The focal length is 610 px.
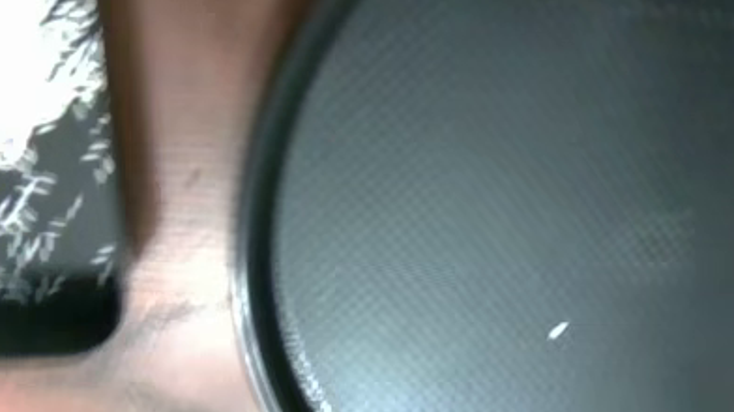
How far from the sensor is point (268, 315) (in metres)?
0.250

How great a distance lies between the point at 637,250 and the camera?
268 mm

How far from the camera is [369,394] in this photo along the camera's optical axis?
26.7cm

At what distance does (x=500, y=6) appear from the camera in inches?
9.28

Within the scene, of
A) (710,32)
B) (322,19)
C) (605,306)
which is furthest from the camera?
(605,306)

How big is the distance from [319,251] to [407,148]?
0.179 ft

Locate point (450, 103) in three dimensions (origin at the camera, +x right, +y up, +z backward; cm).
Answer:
(3.2, 3.9, -24.2)

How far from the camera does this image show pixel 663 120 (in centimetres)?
25.5

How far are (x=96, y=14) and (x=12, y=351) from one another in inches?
5.00

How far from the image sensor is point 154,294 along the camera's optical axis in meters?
0.249

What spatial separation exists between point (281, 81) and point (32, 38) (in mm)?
91

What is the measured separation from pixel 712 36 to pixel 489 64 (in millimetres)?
91

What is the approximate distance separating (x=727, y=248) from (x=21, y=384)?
31.4 centimetres

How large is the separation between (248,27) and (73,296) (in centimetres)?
12.8

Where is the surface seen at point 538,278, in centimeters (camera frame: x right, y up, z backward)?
(7.4, -3.1, -26.5)

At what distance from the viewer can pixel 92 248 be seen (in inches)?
9.37

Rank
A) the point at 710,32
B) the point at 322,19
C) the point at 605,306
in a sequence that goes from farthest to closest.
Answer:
1. the point at 605,306
2. the point at 710,32
3. the point at 322,19

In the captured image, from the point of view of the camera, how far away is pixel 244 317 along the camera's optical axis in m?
0.246

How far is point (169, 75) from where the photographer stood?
0.753 ft

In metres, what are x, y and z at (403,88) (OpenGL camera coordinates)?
(0.014, 0.045, -0.238)

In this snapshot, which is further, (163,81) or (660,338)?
(660,338)

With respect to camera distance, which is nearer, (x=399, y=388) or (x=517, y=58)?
(x=517, y=58)

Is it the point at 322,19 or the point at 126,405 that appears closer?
the point at 322,19
